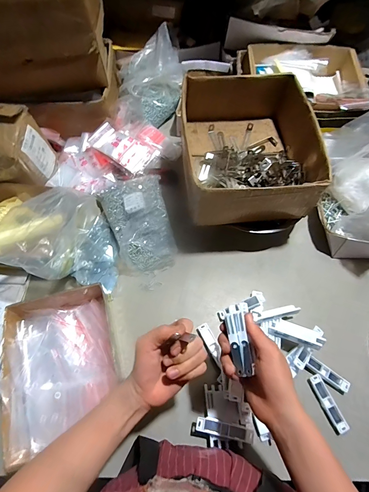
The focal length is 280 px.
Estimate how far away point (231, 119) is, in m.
0.533
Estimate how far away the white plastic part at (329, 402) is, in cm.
50.3
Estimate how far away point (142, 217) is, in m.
0.579
